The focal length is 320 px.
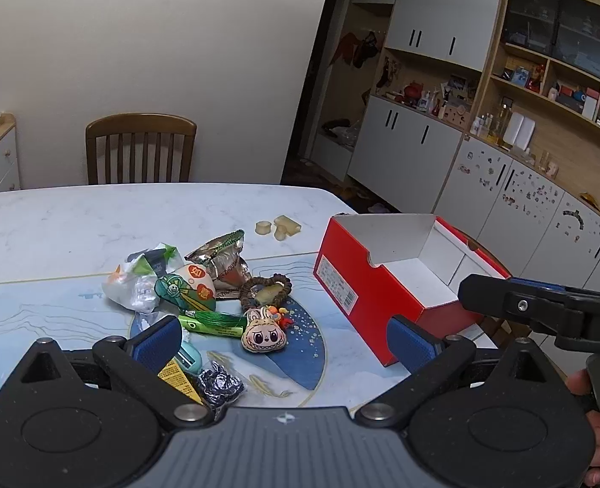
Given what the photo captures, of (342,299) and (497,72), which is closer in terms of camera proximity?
(342,299)

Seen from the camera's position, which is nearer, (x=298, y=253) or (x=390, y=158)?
(x=298, y=253)

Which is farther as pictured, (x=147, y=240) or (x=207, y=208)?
(x=207, y=208)

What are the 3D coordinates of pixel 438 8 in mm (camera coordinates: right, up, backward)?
(1086, 1781, -1763)

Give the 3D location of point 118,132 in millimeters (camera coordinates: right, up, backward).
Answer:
(-682, 423, -1011)

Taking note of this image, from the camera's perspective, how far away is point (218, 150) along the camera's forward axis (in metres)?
1.37

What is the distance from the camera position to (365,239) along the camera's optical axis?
1.785 ft

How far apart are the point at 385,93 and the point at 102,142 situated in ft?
7.79

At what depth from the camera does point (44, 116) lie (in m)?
0.85

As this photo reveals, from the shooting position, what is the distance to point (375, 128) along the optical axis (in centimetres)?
256.6

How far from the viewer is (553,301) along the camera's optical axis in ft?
0.35

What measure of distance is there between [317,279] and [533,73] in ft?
7.28

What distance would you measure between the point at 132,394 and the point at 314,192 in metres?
0.79

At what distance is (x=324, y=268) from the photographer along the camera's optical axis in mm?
499

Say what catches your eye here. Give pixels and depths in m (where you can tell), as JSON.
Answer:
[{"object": "green tassel", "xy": [214, 323], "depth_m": 0.360}, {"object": "green-and-white sachet", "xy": [186, 288], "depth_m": 0.361}, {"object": "wooden chair", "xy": [141, 124], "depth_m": 1.052}, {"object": "foil snack bag", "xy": [224, 263], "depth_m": 0.423}, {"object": "brown beaded bracelet", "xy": [265, 288]}, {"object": "open red shoebox", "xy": [367, 284], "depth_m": 0.417}]

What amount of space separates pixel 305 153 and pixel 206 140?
218.7 cm

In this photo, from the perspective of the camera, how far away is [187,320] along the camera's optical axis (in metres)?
0.35

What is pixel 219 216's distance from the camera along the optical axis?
1.991 feet
